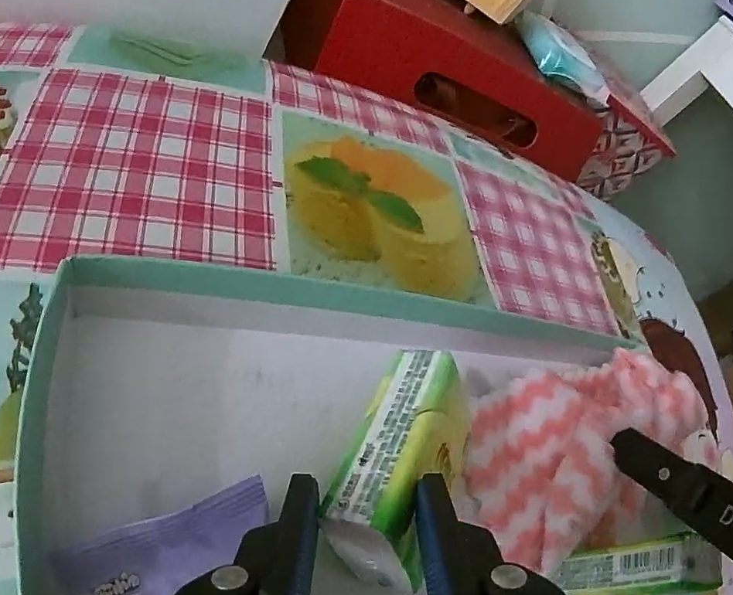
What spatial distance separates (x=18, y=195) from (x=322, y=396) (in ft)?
0.47

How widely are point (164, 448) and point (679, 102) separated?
2.669ft

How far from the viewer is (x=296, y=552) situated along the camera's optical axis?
79 millimetres

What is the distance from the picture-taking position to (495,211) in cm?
29.2

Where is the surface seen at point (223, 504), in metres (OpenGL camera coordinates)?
(-0.038, -0.053, -0.112)

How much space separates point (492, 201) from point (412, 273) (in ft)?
0.35

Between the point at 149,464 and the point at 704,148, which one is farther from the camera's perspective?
the point at 704,148

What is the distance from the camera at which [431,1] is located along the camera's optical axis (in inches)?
15.64

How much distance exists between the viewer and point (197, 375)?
0.478 feet

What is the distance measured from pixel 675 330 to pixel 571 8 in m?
0.51

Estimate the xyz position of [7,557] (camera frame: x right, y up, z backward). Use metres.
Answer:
(-0.101, -0.068, -0.089)

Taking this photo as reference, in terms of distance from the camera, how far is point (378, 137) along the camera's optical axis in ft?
0.89

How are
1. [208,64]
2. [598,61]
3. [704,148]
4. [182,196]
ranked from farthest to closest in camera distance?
[704,148], [598,61], [208,64], [182,196]

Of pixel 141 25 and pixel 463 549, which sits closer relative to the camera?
pixel 463 549

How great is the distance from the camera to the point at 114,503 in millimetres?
112

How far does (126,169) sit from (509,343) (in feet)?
0.61

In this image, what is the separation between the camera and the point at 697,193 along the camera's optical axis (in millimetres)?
945

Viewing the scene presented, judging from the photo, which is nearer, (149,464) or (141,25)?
(149,464)

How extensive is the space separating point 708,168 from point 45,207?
1197 millimetres

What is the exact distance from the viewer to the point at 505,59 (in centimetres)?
39.4

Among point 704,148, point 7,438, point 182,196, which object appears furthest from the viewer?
point 704,148

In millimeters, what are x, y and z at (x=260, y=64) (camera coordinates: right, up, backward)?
(-62, 142, -257)

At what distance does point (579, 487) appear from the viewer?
16.6 centimetres
